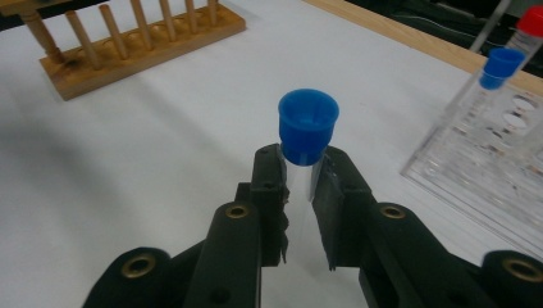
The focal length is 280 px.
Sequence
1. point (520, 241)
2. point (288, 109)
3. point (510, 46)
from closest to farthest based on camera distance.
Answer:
point (288, 109), point (510, 46), point (520, 241)

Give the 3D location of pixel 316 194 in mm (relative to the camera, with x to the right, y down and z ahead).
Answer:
(15, 13, 92)

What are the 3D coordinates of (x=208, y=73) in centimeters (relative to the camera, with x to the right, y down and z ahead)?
(-7.4, -9.4, 32.8)

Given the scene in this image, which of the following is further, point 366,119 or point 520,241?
point 366,119

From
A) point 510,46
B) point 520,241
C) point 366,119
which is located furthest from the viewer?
point 366,119

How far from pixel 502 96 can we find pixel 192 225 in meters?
0.252

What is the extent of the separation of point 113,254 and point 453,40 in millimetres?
1906

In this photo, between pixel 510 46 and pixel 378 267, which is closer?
pixel 378 267

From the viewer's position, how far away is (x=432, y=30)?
5.310ft

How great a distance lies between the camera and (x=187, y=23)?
365 mm

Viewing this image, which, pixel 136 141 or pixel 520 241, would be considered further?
pixel 136 141

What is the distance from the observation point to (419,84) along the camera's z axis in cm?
32.8

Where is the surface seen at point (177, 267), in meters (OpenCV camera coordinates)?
(-0.021, 0.026, 0.063)

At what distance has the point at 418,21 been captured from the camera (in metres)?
1.682

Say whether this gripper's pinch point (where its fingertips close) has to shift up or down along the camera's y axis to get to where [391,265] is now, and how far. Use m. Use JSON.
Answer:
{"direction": "down", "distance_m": 0.016}

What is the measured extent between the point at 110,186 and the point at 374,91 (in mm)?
283

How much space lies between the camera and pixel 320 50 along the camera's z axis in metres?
0.365

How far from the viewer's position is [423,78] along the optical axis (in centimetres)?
33.4

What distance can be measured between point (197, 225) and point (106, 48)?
0.254m

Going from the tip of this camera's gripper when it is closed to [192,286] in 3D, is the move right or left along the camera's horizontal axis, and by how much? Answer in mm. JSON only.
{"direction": "left", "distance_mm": 23}

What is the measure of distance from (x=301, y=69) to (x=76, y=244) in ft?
0.919

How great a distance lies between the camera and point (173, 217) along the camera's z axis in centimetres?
21.5

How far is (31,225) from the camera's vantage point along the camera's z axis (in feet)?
0.676

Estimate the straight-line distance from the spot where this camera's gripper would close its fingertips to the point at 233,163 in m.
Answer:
0.142

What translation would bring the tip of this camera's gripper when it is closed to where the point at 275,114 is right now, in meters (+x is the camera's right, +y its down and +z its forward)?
(-0.004, -0.046, 0.176)

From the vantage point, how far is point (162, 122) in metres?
0.277

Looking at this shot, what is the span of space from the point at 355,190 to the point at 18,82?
0.392m
